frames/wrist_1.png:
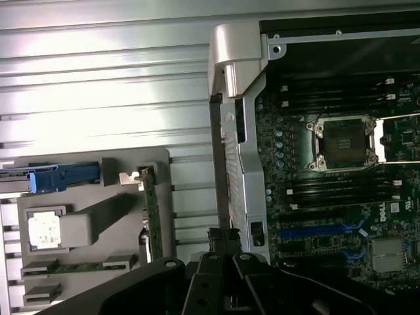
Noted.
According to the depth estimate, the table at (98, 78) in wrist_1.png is 37 cm from the camera.
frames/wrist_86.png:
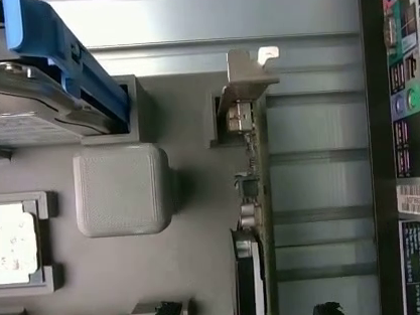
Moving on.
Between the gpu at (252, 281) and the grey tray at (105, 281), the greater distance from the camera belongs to the grey tray.
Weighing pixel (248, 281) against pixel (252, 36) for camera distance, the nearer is pixel (248, 281).
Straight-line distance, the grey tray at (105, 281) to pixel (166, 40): 17 cm.
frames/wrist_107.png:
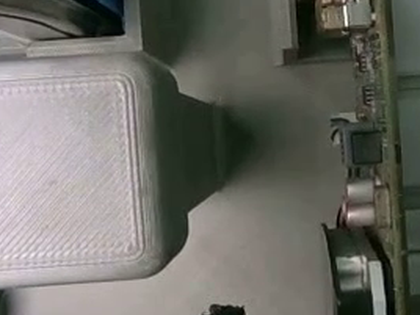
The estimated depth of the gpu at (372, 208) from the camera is 14 cm.
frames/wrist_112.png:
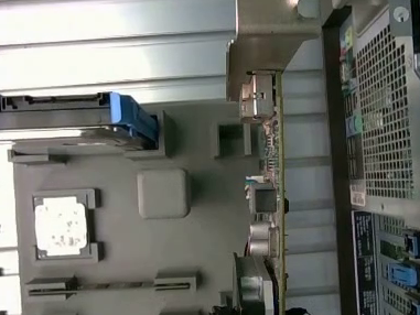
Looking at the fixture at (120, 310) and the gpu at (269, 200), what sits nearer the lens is the gpu.
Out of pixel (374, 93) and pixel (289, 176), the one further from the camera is pixel (289, 176).
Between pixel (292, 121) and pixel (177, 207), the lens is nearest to pixel (177, 207).
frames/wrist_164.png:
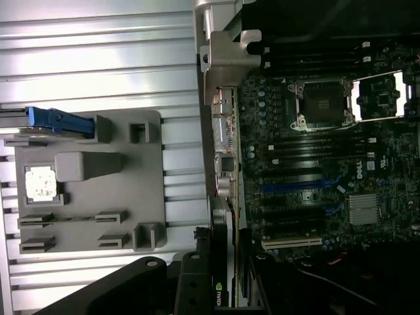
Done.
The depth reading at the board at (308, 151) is 38 cm.
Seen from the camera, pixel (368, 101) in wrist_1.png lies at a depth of 35 cm.
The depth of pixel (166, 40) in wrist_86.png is 28 cm.
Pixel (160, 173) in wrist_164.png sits 39 cm from the camera.
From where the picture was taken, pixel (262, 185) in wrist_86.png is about 19 cm away.
